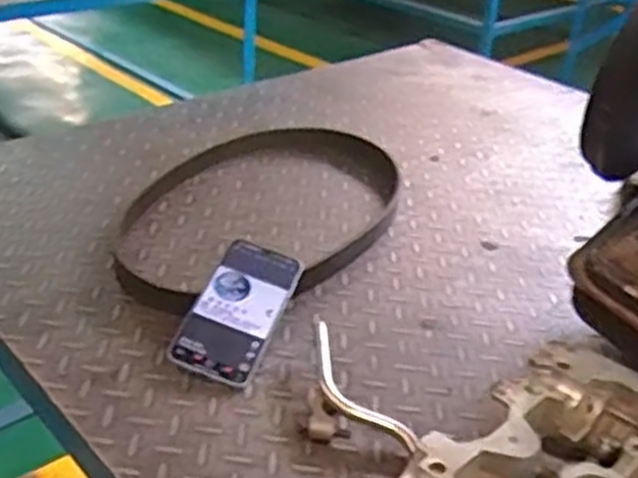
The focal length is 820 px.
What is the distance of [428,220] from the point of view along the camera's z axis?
3.128 feet

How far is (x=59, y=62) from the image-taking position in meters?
2.52

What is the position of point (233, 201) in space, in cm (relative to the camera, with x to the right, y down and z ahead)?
(-9.8, -4.3, 93.1)

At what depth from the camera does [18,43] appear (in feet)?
8.11

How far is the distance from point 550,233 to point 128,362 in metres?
0.50

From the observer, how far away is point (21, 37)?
2466mm

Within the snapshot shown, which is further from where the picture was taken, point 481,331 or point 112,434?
point 481,331

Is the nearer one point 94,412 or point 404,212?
point 94,412

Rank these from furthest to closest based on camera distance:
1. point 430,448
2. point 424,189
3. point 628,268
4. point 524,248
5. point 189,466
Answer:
1. point 424,189
2. point 524,248
3. point 628,268
4. point 189,466
5. point 430,448

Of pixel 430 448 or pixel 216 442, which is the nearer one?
pixel 430 448

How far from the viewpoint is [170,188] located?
0.94 metres

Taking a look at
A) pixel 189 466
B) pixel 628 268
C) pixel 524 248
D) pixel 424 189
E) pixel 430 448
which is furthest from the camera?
pixel 424 189

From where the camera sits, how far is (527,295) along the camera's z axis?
837 mm

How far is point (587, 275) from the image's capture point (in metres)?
0.74

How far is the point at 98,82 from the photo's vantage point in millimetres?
2604

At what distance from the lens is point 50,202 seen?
0.90 meters

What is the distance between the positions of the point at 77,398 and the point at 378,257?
0.35 m

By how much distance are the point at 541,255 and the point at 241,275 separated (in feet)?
1.13

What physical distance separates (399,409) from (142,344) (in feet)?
0.76

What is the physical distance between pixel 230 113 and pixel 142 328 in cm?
42.6

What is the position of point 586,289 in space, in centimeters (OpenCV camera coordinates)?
(23.9, 4.5, 74.7)

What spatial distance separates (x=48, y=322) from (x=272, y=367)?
0.680 ft

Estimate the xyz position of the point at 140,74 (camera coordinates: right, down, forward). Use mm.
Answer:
(-597, -551, 2692)
